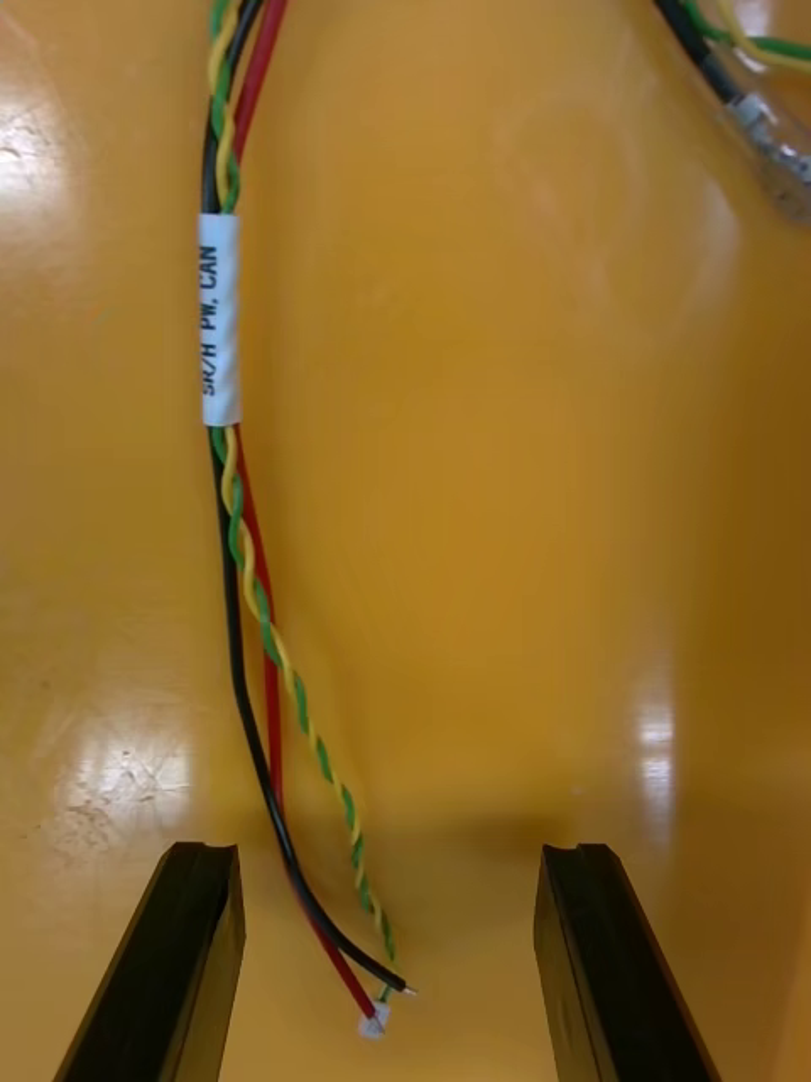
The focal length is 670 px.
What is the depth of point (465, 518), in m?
0.092
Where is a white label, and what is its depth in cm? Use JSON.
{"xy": [218, 322], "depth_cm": 7.7}
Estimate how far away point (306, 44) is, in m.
0.074
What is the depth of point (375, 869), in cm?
11.3
